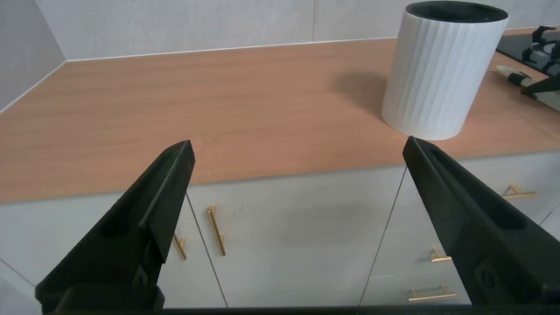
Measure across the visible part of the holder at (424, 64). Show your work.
Actual size ≈ 12.9 cm
Edge pixels: (394, 56), (482, 79)
Size in the image = sqrt((482 - 394)^2 + (79 - 56)^2) = 91 px
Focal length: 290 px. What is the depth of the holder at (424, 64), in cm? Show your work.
Depth = focal length * actual size / size in the image = 290 * 12.9 / 91 = 41.1 cm
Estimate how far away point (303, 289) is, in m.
0.799
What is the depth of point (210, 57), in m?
0.827
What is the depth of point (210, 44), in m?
0.866
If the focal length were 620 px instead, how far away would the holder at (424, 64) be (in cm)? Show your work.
Depth = focal length * actual size / size in the image = 620 * 12.9 / 91 = 87.9 cm
